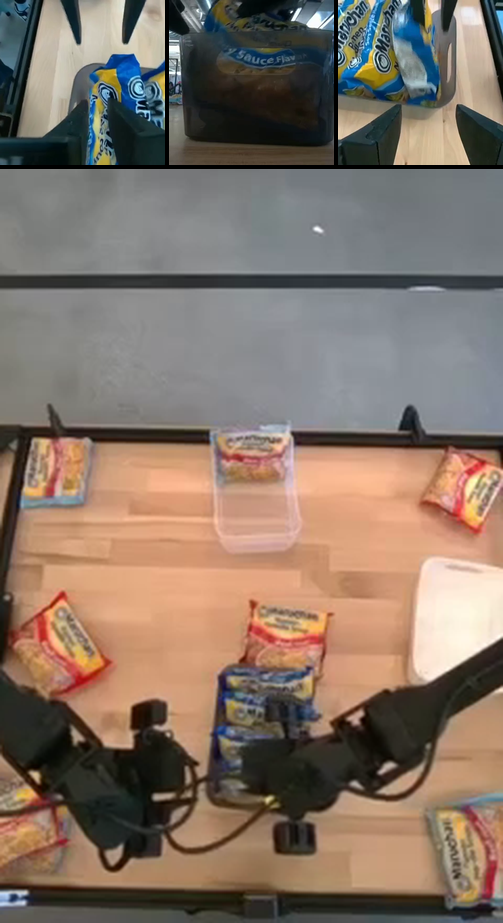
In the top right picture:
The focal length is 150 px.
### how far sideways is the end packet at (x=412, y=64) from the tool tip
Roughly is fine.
1 cm left.

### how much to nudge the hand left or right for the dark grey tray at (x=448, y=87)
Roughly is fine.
4 cm right.

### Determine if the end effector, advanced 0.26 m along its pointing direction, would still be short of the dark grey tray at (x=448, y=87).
Nope.

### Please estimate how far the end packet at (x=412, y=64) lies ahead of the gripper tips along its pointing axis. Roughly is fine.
3 cm.

